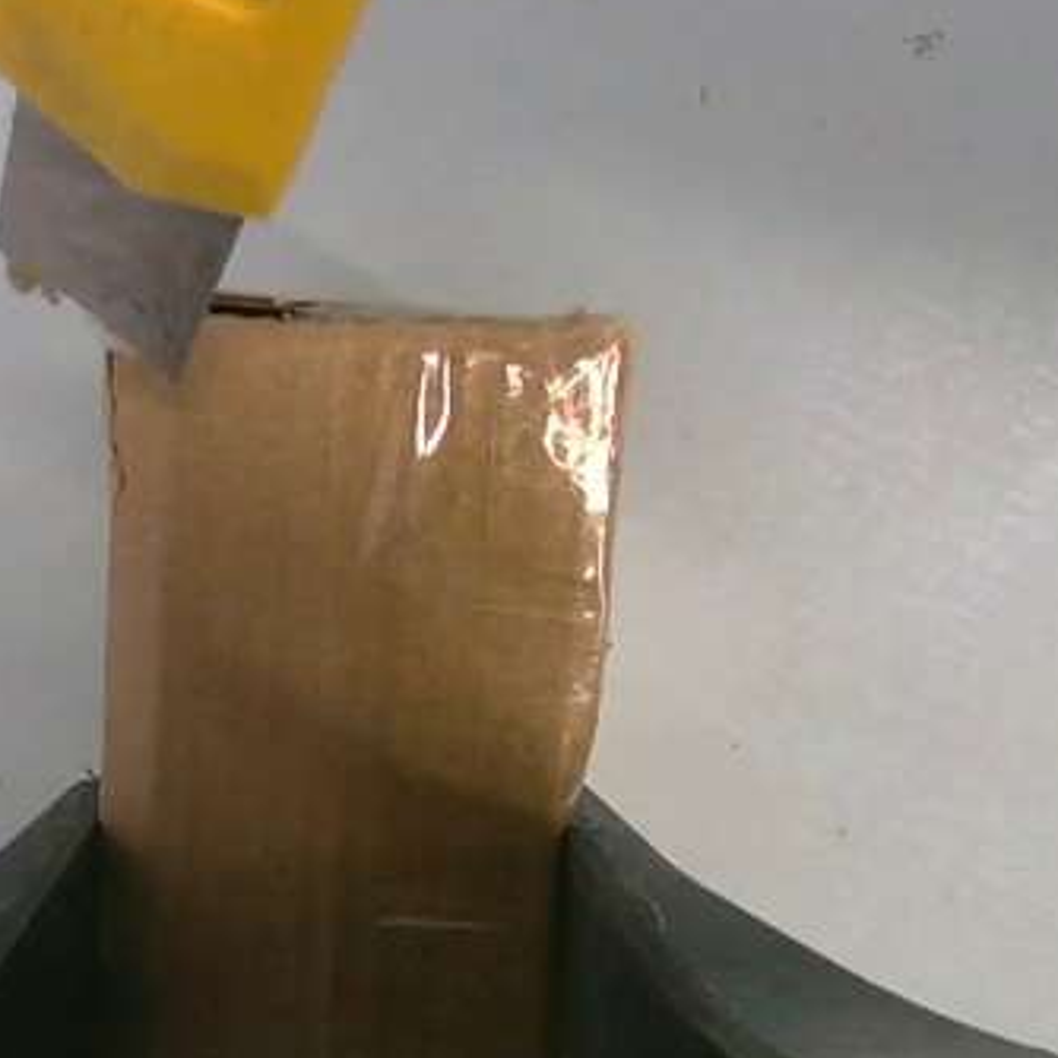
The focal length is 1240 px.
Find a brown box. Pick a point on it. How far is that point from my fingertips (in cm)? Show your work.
Where the fingertips would meet: pixel (340, 775), depth ≈ 14.9 cm
Brown box: pixel (362, 508), depth ≈ 11.8 cm
Forward = object depth - fingertip depth = 11.8 - 14.9 = -3.1 cm
Right of the fingertips ≈ 0.2 cm
Down from the fingertips ≈ -2.9 cm
Total distance = √(forward² + right² + down²) = √((-3.1)² + 0.2² + (-2.9)²) = 4.2 cm
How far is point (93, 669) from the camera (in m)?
0.23
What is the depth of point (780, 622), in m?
0.20
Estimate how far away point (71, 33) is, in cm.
7.7
